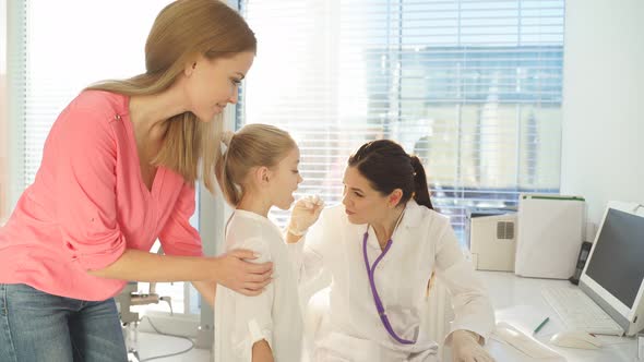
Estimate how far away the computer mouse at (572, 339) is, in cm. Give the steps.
Edge pixels: (550, 339), (601, 343)
Actual span ~ 13.7 cm
Span in the image = sqrt((601 - 550)**2 + (343 - 339)**2) = 51 px
Focal length ~ 580 px
Distance = focal length * actual span / span in the image = 580 * 13.7 / 51 = 155.8 cm
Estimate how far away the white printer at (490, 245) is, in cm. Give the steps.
Edge pixels: (493, 213), (493, 271)
Actual span ~ 25.6 cm
Span in the image = 271 - 213 = 58 px
Distance = focal length * actual span / span in the image = 580 * 25.6 / 58 = 256.0 cm
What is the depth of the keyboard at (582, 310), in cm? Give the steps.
Edge pixels: (543, 289), (624, 332)
Actual span ~ 29.3 cm
Span in the image = sqrt((624 - 543)**2 + (332 - 289)**2) = 92 px
Distance = focal length * actual span / span in the image = 580 * 29.3 / 92 = 184.7 cm
